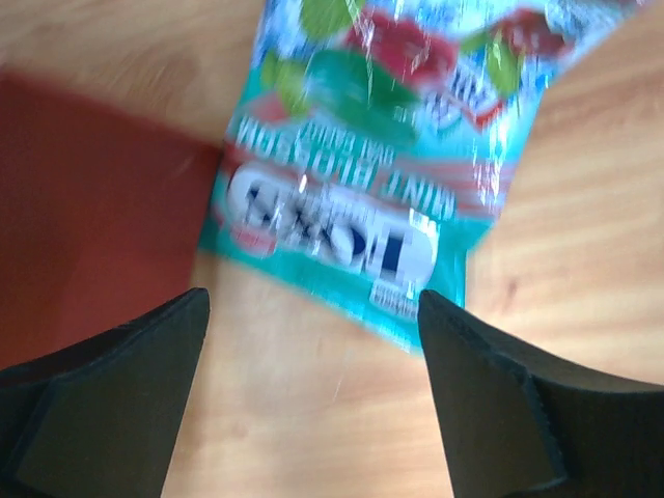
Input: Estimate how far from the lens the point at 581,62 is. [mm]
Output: 162
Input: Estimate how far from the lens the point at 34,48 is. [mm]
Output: 196
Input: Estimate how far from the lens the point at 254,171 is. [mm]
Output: 168
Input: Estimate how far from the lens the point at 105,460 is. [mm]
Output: 82
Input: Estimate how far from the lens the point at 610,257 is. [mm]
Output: 178
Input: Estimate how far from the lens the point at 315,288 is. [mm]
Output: 187
